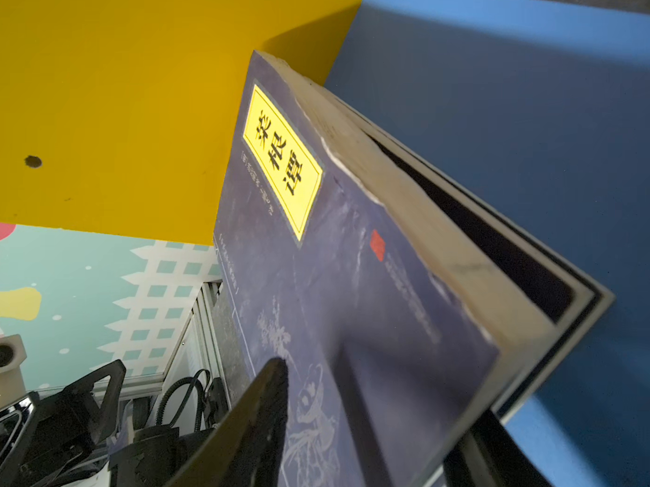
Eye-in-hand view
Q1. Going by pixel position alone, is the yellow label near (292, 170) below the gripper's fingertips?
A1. no

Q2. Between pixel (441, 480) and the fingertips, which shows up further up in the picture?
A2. the fingertips

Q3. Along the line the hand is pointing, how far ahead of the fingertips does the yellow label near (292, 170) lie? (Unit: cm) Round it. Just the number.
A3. 5

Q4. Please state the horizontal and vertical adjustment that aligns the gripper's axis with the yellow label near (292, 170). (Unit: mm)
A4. left by 26 / up by 42

